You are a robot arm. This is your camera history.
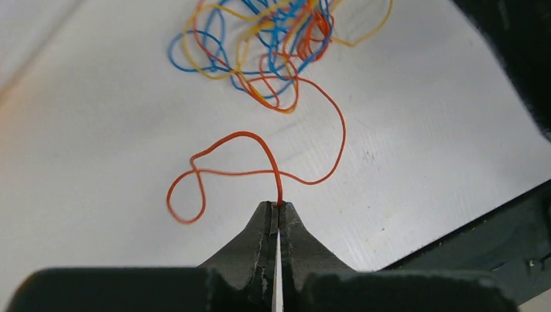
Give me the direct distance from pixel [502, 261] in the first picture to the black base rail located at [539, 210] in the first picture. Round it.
approx. 7 centimetres
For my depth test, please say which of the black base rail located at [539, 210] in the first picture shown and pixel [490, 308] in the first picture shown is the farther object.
the black base rail located at [539, 210] in the first picture shown
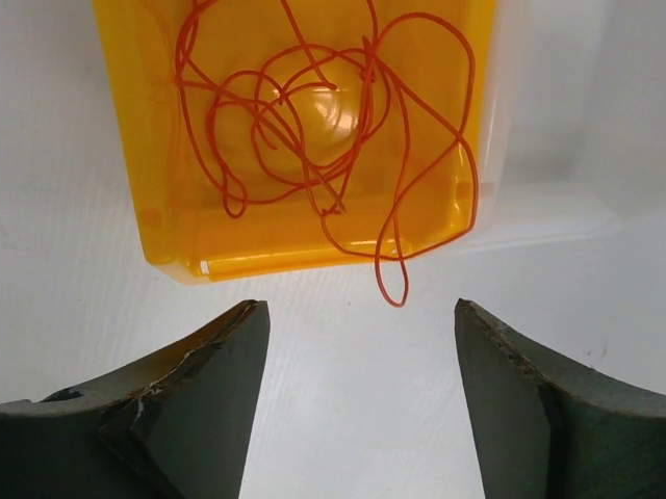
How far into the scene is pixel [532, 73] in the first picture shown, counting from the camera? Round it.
approx. 13 centimetres
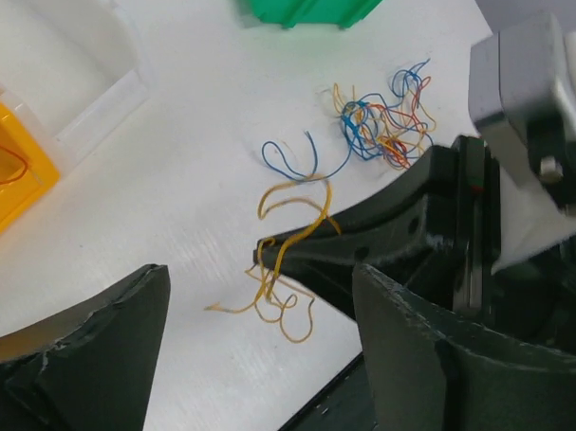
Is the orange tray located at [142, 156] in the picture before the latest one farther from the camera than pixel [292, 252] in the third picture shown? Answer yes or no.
no
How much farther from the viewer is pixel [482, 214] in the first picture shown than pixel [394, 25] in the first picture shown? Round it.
approx. 6 centimetres
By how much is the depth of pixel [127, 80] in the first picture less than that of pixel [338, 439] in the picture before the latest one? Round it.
8 centimetres
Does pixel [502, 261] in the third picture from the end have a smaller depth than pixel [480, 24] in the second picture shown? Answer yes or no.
no
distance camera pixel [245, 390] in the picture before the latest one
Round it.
approx. 12 centimetres
